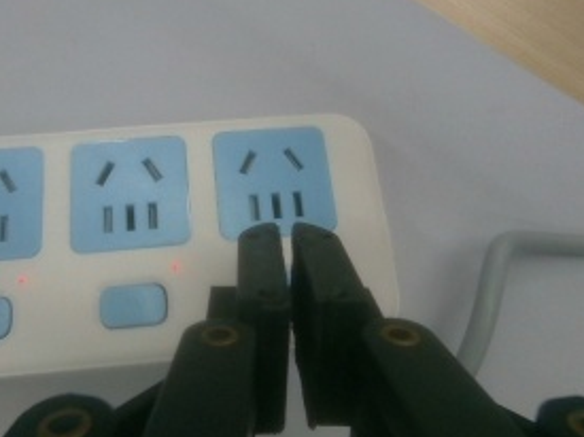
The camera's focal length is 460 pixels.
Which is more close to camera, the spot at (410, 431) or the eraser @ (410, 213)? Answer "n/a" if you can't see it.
n/a
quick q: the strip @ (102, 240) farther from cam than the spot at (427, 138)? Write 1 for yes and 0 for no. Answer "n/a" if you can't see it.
0
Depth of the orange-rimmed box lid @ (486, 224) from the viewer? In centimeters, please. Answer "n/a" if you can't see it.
n/a
